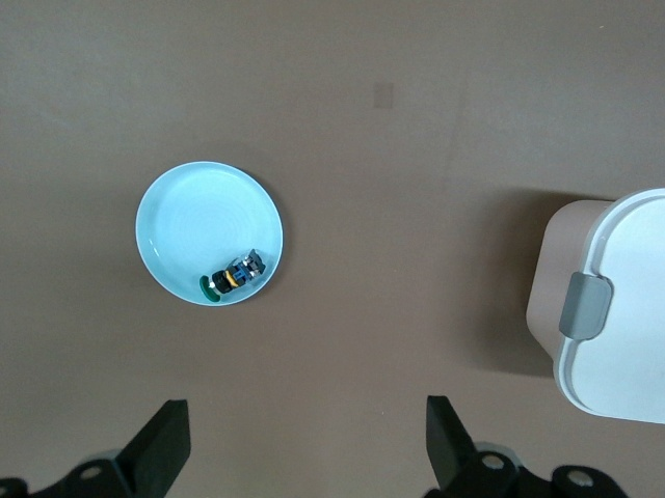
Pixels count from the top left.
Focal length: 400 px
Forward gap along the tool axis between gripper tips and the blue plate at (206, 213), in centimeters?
Approximately 35.8 cm
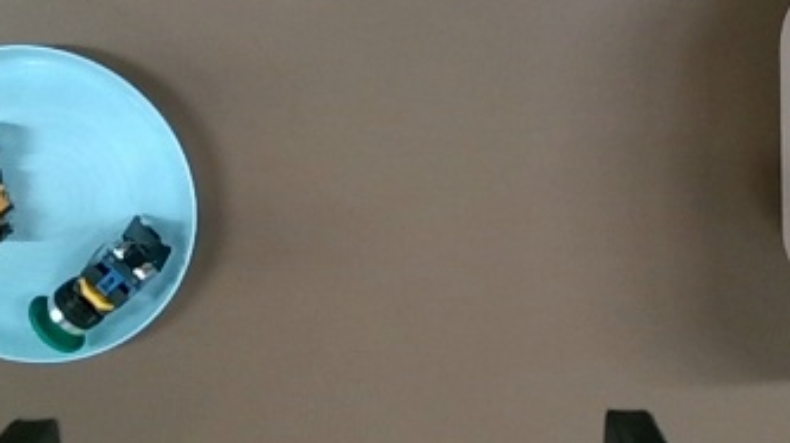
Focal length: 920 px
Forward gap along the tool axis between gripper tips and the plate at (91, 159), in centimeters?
Approximately 36.0 cm
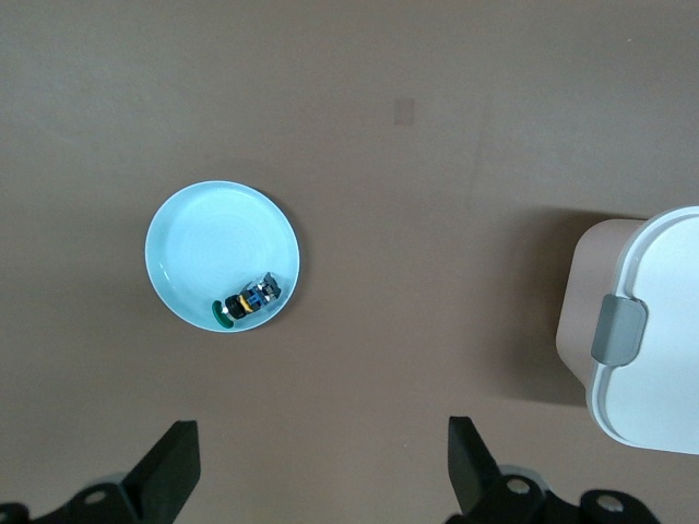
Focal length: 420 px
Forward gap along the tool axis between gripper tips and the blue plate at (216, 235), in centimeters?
Approximately 35.9 cm
